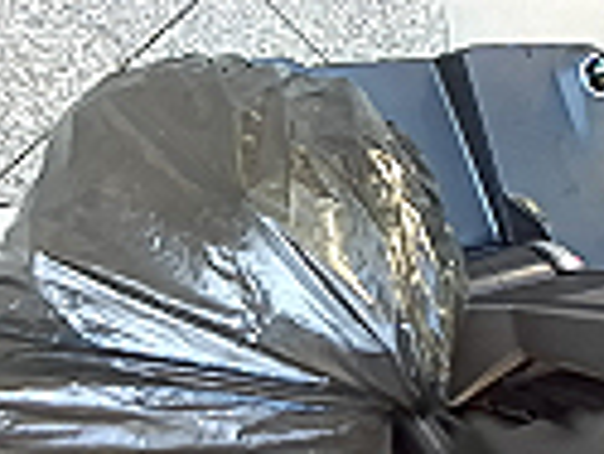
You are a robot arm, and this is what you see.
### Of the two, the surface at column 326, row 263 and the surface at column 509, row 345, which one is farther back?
the surface at column 509, row 345

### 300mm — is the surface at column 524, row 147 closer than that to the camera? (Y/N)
N

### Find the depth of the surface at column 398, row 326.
138mm

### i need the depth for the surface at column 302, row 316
133mm

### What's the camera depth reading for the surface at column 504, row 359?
256mm

